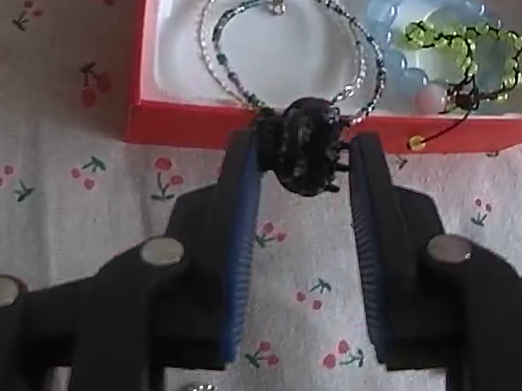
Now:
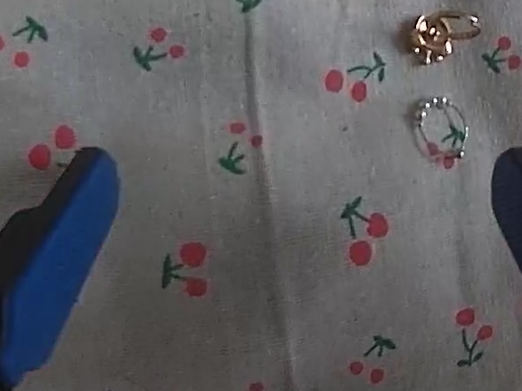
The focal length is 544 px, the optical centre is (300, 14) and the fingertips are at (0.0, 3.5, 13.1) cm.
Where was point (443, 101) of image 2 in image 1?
[209, 387]
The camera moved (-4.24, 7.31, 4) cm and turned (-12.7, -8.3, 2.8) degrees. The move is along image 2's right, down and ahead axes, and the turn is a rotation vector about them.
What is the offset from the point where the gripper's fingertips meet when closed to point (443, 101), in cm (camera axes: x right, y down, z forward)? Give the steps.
Same point in image 1: (209, 387)
Lens distortion: too large to triangulate
Estimated depth ≈ 14.8 cm
Right of the camera ≈ 4.0 cm
Down from the camera ≈ 2.5 cm
From the fingertips = (right, down, depth) - fingertips = (4.0, 2.5, 14.8) - (0.0, 3.5, 13.1) = (4.0, -1.0, 1.7) cm
Would the fingertips close on that exact spot? no
